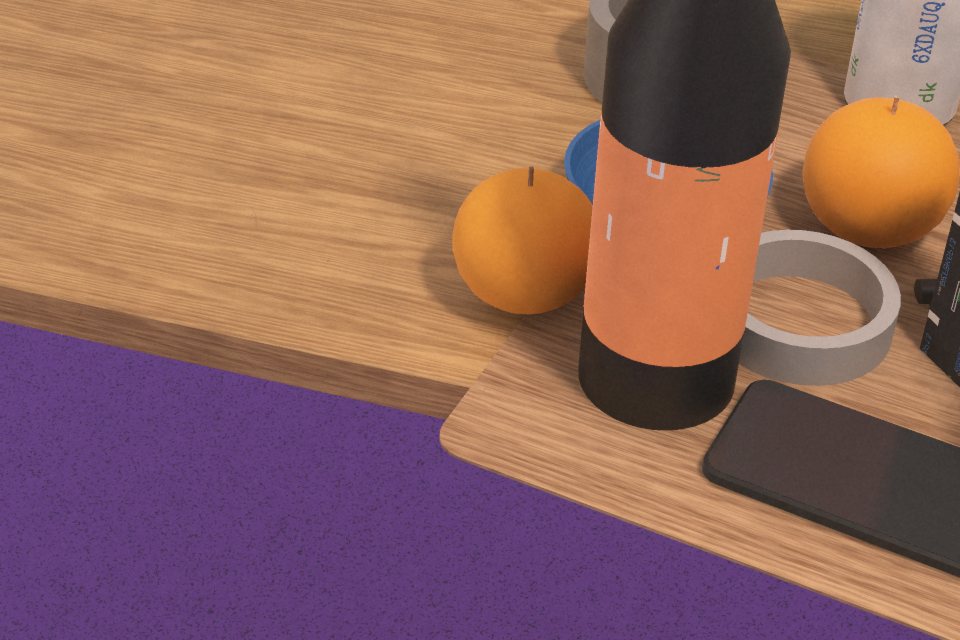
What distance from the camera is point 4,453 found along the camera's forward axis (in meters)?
2.016

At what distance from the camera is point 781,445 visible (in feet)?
2.659

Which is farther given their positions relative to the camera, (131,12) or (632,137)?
(131,12)

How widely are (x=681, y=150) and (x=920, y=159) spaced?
21.6 centimetres

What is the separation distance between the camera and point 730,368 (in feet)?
2.698

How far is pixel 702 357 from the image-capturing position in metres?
0.801

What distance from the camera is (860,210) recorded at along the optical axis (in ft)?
2.951

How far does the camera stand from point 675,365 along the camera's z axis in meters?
0.801

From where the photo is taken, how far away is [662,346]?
794 millimetres

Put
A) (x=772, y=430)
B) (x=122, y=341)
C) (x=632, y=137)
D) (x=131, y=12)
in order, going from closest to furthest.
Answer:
(x=632, y=137) < (x=772, y=430) < (x=122, y=341) < (x=131, y=12)

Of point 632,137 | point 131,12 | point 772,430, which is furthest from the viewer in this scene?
point 131,12

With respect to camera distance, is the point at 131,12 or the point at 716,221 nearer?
the point at 716,221

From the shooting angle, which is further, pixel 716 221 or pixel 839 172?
pixel 839 172

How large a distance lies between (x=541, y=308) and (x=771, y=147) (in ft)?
0.541

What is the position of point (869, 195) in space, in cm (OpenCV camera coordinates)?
(19.7, -6.3, 89.4)

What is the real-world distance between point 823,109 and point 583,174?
0.178m

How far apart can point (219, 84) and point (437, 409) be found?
0.288 meters

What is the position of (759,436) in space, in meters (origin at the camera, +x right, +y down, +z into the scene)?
(0.129, 0.054, 0.814)

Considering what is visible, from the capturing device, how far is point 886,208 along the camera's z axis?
89.5cm

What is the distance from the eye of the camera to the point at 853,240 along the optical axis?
36.25 inches

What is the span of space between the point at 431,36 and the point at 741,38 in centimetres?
41.7

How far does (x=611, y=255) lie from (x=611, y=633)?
3.685 feet

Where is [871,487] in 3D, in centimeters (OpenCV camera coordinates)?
(17.5, 7.5, 79.1)
